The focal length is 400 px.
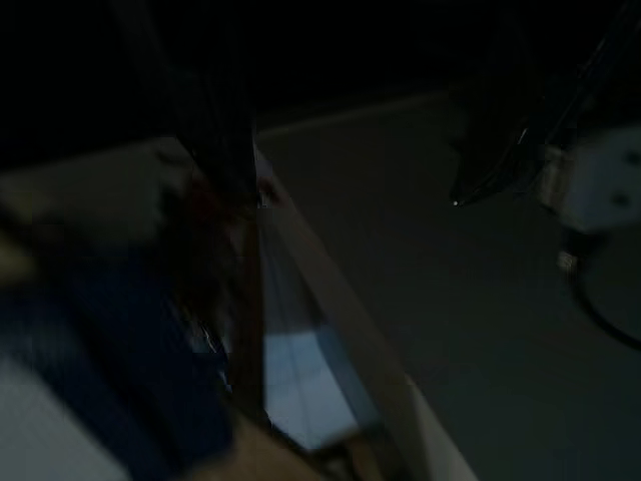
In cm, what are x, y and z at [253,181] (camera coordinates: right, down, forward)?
(-1.6, -1.6, 9.6)

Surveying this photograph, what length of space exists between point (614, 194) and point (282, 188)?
0.460m

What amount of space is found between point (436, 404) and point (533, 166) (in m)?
0.278

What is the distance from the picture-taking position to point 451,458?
30.4 cm

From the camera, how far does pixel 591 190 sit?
0.603 ft

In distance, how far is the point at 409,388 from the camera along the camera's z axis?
1.127ft

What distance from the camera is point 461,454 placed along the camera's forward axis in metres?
0.288

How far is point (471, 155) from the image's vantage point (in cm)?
9.5

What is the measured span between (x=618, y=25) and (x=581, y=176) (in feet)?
0.474

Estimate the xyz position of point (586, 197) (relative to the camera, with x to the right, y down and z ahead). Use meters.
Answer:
(0.126, -0.023, 0.185)

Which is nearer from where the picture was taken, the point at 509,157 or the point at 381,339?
the point at 509,157

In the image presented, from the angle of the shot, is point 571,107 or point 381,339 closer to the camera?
point 571,107

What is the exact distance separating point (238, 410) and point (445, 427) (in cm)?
21.8

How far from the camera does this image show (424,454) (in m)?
0.356

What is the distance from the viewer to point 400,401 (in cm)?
37.3

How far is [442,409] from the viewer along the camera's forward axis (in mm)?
315

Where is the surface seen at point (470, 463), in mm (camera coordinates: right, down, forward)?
(109, 156, 282)

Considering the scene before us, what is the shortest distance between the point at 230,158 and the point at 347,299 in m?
0.377

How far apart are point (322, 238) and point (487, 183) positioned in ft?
1.314

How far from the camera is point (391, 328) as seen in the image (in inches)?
15.03
